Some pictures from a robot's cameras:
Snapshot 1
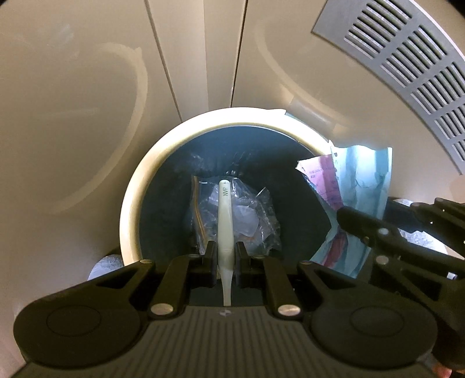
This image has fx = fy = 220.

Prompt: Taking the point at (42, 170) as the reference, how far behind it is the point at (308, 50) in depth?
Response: roughly 2.1 inches

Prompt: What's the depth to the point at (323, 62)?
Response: roughly 6.7 inches

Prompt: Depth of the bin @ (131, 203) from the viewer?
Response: roughly 9.3 inches

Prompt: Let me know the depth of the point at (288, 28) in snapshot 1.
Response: roughly 6.1 inches

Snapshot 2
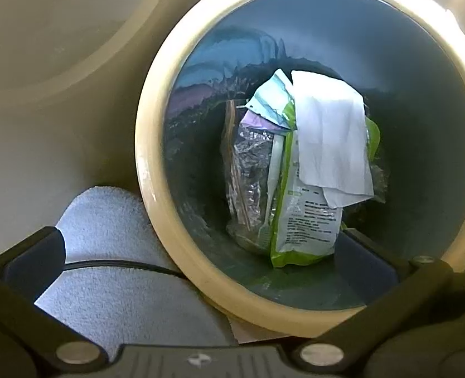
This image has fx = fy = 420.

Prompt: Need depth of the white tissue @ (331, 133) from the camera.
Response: roughly 17.6 inches

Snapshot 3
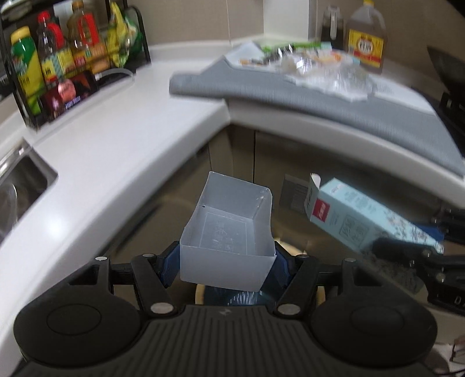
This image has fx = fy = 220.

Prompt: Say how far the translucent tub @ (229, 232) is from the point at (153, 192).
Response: roughly 4.5 inches

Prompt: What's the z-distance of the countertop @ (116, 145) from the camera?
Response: roughly 9.9 inches

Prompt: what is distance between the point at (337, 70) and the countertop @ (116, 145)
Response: roughly 16.4 inches

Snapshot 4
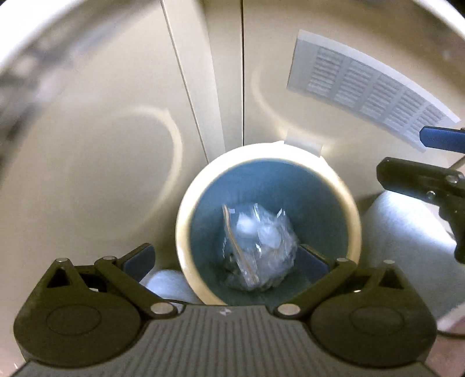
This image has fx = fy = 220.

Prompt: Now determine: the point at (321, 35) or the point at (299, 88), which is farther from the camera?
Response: the point at (299, 88)

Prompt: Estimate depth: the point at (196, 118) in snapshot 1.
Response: roughly 10.0 inches

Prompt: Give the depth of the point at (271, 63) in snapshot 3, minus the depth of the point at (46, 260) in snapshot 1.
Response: 10.1 inches

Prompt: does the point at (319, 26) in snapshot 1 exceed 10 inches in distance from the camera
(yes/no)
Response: no

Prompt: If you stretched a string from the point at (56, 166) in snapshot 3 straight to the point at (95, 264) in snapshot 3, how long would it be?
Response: roughly 9.9 inches

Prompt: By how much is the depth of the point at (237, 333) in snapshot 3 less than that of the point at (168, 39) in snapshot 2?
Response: 9.7 inches

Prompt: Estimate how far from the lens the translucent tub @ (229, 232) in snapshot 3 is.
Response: roughly 7.7 inches

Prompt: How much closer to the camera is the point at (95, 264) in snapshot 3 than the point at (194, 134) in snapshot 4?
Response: 9.7 inches

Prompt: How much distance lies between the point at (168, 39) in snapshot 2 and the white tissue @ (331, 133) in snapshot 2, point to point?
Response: roughly 8.9 inches

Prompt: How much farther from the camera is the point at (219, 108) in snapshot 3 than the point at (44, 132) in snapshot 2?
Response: 2.2 inches

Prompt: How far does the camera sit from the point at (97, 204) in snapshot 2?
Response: roughly 12.6 inches

